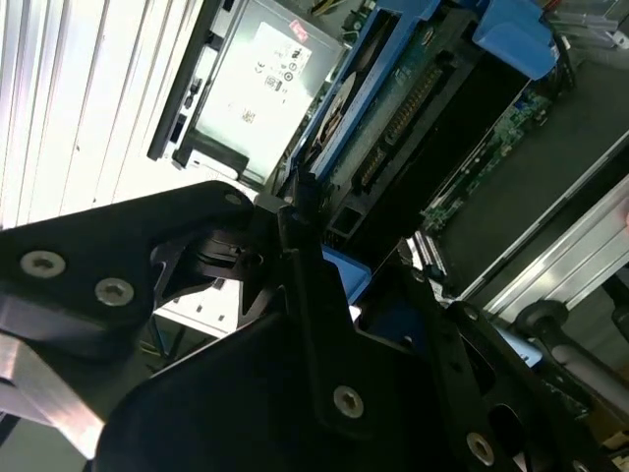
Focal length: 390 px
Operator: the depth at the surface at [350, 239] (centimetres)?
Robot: ~12.0 cm
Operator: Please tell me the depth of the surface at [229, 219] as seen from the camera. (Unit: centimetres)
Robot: ~10.2 cm
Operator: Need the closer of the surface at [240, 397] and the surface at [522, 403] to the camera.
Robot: the surface at [240, 397]
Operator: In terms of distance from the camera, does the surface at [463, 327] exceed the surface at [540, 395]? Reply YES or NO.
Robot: YES
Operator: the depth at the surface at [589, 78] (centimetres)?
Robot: ~40.4 cm
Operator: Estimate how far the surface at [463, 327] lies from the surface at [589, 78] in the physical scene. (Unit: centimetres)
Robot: ~42.6 cm
